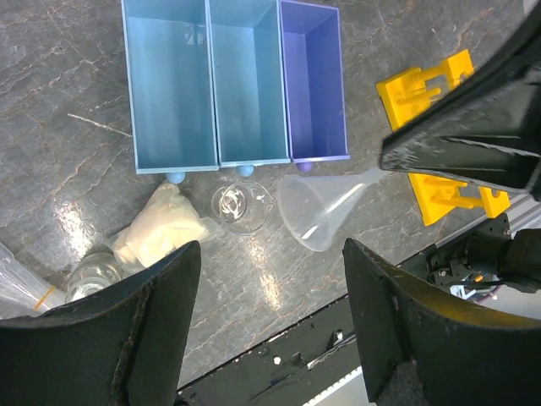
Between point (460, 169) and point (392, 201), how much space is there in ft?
1.05

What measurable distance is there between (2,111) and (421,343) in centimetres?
39.4

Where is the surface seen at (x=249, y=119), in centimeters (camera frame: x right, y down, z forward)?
(-3.1, -10.4, 40.6)

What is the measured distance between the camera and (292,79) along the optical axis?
1.389ft

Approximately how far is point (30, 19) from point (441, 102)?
37.2 cm

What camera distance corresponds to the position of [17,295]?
0.30 m

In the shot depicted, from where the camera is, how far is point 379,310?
99 millimetres

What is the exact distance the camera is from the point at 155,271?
103mm

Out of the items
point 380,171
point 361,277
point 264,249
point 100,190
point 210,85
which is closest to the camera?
point 361,277

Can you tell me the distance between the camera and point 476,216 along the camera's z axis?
58.2 centimetres

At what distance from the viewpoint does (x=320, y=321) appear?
18.41 inches

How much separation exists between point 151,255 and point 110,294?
261 millimetres

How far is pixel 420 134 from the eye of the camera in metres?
0.19

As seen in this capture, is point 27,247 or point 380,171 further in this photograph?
point 27,247

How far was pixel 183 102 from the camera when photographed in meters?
0.37

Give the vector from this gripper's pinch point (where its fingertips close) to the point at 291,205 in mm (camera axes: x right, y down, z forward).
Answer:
(13, -17, 88)

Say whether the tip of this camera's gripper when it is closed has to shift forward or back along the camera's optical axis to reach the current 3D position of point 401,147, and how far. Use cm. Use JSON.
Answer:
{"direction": "forward", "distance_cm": 4.4}

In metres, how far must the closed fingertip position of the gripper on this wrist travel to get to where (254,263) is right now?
0.28

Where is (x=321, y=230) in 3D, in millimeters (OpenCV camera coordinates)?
(31, 18, 226)

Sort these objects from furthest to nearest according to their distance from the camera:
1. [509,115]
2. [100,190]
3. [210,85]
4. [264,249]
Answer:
[264,249] → [100,190] → [210,85] → [509,115]

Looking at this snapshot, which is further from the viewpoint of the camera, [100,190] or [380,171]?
[100,190]

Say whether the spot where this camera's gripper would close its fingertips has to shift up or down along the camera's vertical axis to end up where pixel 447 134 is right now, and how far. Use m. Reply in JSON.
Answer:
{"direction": "up", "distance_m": 0.058}

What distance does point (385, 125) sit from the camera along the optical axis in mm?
488

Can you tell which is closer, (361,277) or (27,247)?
(361,277)

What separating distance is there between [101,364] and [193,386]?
1.294 ft

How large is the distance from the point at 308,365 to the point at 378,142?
1.097 feet

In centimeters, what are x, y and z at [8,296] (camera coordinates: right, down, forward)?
(-24.3, 8.4, 29.8)
